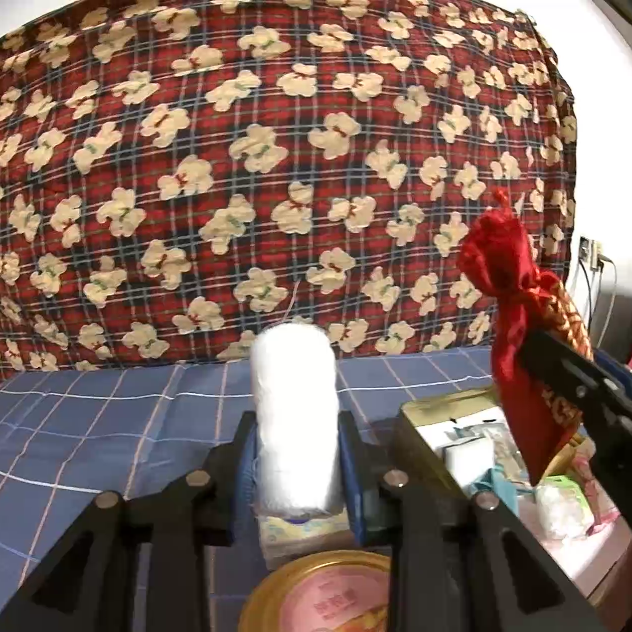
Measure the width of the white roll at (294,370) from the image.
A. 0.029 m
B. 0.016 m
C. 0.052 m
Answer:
A.
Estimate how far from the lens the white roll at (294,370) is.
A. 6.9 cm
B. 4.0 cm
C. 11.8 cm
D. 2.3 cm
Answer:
C.
